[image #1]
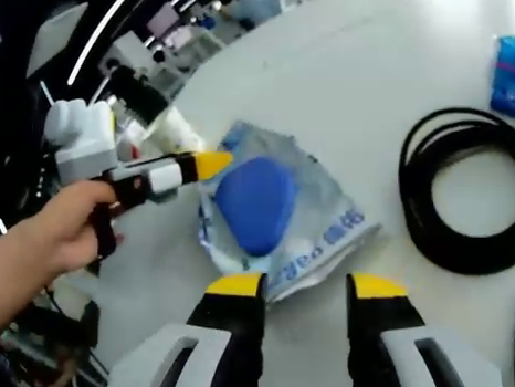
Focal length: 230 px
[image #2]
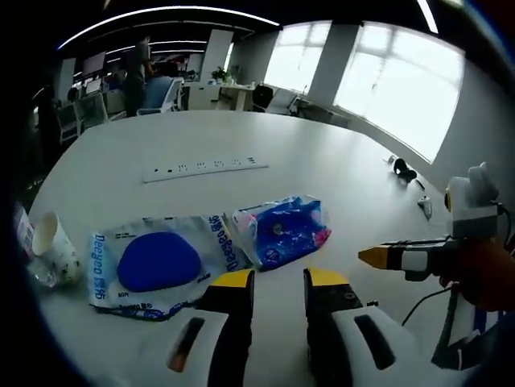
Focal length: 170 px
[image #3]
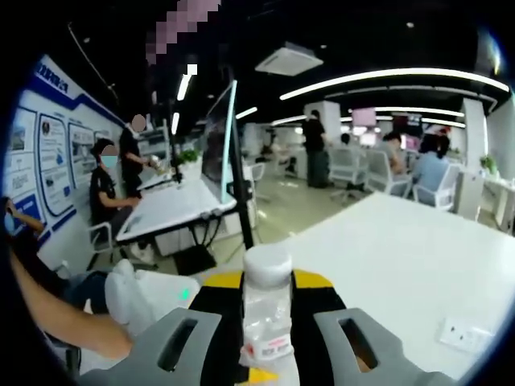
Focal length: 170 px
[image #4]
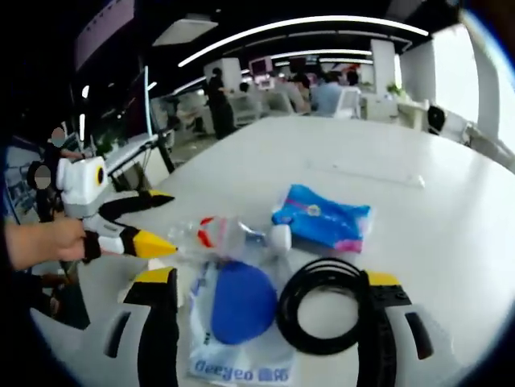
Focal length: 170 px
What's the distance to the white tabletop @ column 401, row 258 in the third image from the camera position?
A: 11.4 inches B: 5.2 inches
A

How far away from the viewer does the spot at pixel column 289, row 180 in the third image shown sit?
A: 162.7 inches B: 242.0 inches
A

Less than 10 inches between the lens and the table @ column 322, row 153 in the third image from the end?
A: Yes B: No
B

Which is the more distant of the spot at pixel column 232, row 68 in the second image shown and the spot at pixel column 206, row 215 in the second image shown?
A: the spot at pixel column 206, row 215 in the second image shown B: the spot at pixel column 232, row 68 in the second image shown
B

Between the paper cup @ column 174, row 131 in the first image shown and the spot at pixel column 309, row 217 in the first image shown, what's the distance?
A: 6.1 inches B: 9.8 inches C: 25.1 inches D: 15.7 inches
B

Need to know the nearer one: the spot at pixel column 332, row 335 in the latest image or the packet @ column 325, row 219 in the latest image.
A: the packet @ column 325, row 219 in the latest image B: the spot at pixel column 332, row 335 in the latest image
B

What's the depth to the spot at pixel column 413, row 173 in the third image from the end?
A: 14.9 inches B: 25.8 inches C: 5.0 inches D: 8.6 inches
B

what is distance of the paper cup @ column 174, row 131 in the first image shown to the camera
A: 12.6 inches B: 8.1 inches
A

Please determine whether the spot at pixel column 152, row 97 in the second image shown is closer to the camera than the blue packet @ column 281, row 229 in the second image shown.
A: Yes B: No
B

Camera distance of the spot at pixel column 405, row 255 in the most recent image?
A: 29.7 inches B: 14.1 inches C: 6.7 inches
C

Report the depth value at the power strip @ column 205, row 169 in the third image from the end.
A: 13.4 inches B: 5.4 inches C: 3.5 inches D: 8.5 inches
A

